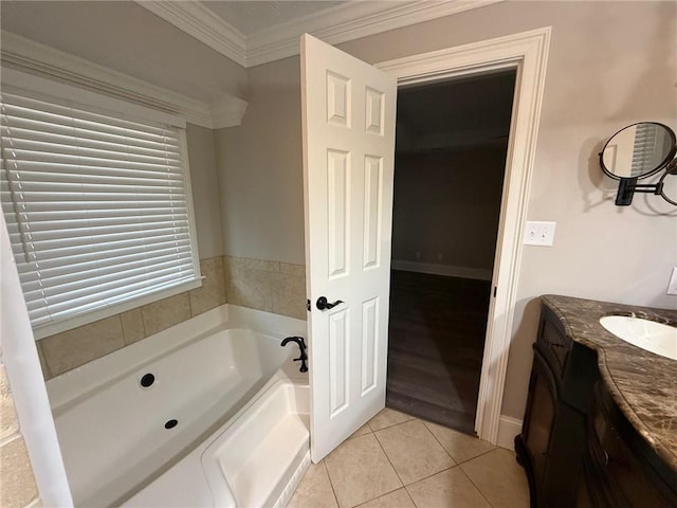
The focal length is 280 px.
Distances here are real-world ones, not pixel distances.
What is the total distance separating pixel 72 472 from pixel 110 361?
51 cm

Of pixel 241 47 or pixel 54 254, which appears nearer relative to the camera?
pixel 54 254

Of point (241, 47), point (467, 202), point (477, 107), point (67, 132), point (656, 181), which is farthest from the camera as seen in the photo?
point (467, 202)

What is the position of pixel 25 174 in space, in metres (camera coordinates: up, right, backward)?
(0.36, -1.41, -1.28)

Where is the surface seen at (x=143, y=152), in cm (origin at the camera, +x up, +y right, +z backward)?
(61, -118, -172)

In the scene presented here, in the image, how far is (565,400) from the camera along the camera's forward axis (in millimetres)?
1049

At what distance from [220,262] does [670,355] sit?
8.46ft

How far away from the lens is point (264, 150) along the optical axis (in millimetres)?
1974

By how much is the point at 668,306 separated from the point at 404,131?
3752 millimetres

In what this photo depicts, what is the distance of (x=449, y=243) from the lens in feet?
16.4

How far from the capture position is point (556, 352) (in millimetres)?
1172

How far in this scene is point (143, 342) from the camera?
1.78 m

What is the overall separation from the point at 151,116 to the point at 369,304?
1.73 metres

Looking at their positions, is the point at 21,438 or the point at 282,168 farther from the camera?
the point at 282,168

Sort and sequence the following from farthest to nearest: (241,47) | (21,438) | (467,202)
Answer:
(467,202) > (241,47) > (21,438)

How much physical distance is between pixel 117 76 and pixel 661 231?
2.66 metres

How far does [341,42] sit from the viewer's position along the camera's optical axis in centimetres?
161

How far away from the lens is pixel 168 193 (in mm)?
1882

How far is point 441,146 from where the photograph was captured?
4.57 m

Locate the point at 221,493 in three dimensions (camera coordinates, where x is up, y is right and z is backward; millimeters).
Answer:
(-895, -437, -1059)

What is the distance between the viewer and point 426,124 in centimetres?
414

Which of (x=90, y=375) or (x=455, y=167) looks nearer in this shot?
(x=90, y=375)

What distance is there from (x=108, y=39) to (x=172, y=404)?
201cm
